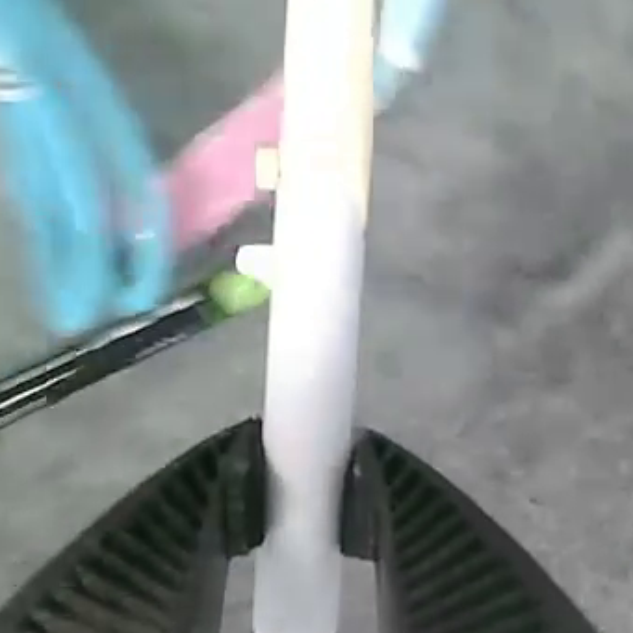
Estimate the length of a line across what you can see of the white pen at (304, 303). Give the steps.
Real size ≈ 1.3 cm
Edges: (270, 302), (359, 307)
Size in the image = √((359 − 270)² + (307 − 302)²) = 89 px
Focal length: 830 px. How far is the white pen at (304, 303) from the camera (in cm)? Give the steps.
Depth = focal length × real size ÷ size in the image = 830 × 1.3 ÷ 89 = 12.1 cm
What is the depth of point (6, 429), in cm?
21.1
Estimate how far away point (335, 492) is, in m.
0.128
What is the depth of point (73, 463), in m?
0.214
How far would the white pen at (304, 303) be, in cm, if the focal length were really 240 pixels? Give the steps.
Depth = focal length × real size ÷ size in the image = 240 × 1.3 ÷ 89 = 3.5 cm
